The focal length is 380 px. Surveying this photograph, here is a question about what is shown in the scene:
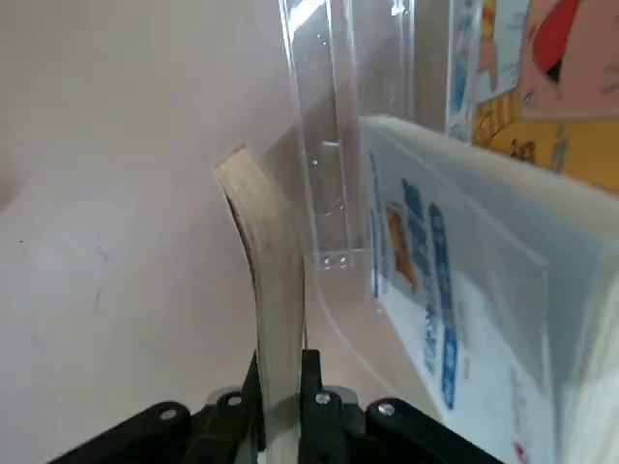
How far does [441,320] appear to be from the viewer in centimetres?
21.1

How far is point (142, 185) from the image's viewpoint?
0.42 m

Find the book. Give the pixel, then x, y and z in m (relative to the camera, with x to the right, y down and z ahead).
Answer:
[270, 270], at (-0.014, 0.012, 0.125)

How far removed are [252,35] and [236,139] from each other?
0.10 m

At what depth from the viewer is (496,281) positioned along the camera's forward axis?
0.475ft

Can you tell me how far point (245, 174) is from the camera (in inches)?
5.16

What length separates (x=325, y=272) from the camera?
0.47m

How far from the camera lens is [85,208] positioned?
0.44m

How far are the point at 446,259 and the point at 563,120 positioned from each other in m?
0.08

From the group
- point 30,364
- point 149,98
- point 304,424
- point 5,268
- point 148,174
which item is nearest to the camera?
point 304,424

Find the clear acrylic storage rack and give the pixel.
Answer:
[327,136]

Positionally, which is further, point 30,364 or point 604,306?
point 30,364

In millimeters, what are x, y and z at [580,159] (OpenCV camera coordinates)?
(98, -27, 134)

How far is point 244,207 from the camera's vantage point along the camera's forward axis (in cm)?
12.6

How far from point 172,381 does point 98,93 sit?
410 mm

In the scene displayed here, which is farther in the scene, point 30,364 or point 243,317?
point 30,364

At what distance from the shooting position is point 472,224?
15.4cm

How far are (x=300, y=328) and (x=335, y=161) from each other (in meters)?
0.29

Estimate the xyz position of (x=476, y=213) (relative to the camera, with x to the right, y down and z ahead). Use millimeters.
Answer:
(67, -8, 150)
